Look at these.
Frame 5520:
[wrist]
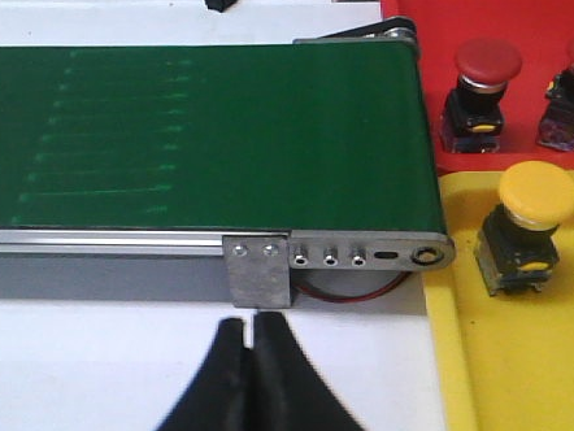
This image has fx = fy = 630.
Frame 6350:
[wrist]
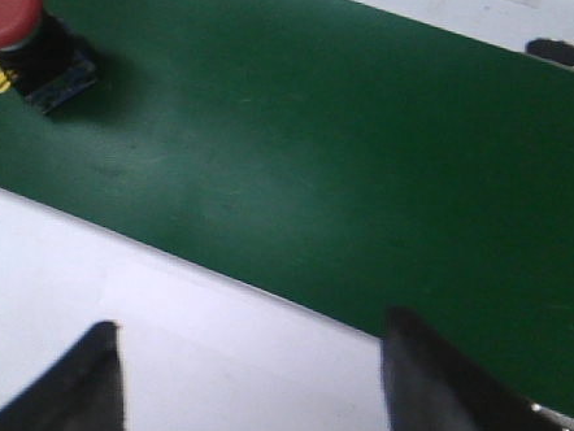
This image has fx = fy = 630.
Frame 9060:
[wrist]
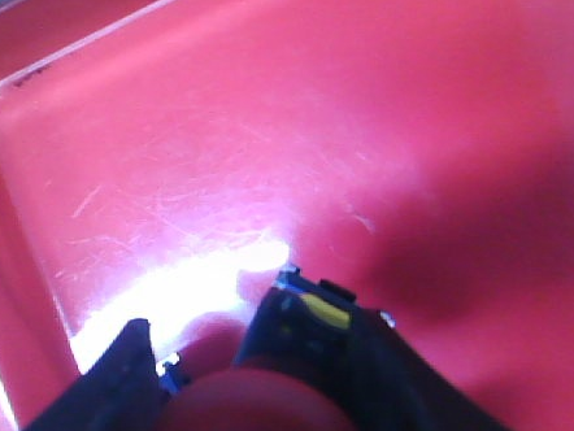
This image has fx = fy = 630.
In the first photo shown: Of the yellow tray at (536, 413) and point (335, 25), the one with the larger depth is point (335, 25).
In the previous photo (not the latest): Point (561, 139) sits 302 mm from the camera.
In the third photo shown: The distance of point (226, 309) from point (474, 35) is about 131 mm.
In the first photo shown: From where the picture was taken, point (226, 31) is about 533 mm away.
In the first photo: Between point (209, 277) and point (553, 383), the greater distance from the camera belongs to point (209, 277).
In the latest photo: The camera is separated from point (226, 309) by 233 mm.
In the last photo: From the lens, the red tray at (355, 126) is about 228 mm away.
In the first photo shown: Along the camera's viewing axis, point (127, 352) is 356 mm out.
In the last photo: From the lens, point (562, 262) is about 218 mm away.
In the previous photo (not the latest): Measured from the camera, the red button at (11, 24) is 226 mm away.
